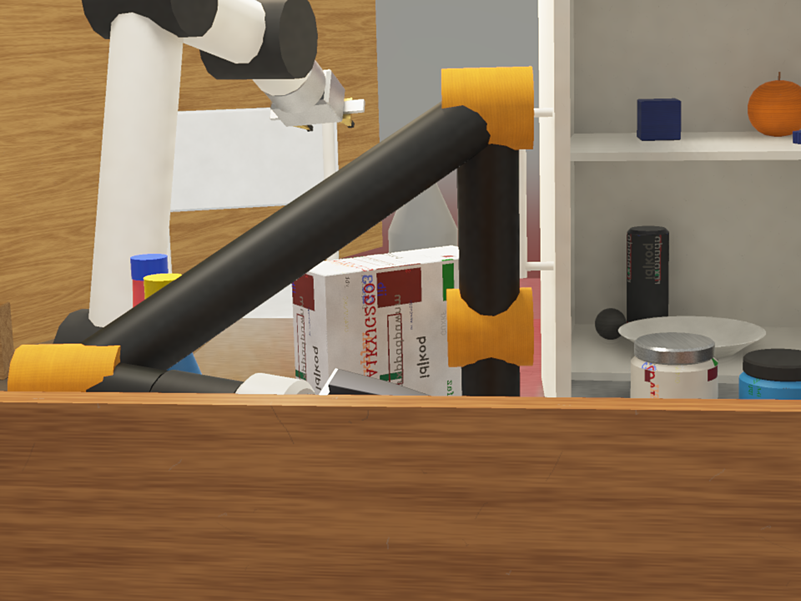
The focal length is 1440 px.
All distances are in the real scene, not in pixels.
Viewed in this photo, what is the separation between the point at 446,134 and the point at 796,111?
79.1 centimetres

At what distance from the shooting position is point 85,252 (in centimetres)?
497.1

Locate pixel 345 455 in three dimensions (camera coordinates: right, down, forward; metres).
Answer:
(-0.026, 0.072, 0.670)

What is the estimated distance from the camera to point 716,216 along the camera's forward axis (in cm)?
184.4

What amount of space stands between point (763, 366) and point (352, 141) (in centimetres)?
514.5

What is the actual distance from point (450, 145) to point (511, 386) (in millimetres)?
214

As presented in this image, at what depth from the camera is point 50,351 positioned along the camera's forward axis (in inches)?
36.74

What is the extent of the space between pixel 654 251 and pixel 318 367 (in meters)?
0.719

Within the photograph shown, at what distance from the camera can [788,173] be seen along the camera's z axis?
1816 mm

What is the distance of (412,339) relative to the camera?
123.5 centimetres

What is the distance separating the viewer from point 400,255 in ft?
4.172

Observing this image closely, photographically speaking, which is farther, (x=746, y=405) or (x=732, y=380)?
(x=732, y=380)

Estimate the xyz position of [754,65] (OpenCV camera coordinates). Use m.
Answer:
(0.444, -0.294, 1.799)

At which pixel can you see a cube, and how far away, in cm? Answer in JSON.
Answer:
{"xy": [658, 119], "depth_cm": 171.7}

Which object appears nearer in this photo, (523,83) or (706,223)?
(523,83)

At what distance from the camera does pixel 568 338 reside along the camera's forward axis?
130.9cm

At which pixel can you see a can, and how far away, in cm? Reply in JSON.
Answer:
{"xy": [647, 272], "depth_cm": 181.1}

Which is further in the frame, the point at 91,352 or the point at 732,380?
the point at 732,380

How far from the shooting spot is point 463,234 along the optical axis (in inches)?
43.70
